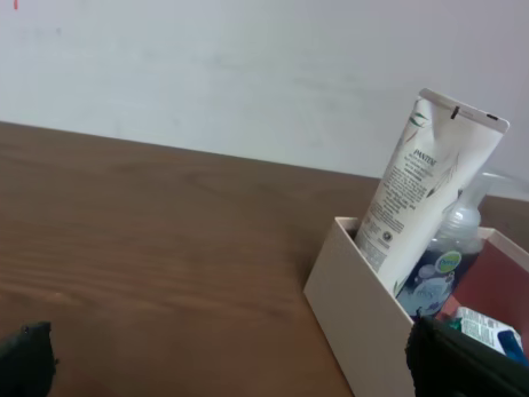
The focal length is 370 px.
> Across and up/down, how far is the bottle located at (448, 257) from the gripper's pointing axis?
It's 19.2 cm right and 10.5 cm down in the gripper's frame.
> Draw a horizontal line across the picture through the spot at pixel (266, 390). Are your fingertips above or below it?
The fingertips appear above the spot at pixel (266, 390) in the picture.
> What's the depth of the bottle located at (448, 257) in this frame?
31.4 cm from the camera.
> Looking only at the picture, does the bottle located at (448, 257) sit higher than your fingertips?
Yes.
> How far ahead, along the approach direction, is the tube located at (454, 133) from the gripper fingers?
I'd say 17.0 cm.
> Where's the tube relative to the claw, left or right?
For the tube, it's right.
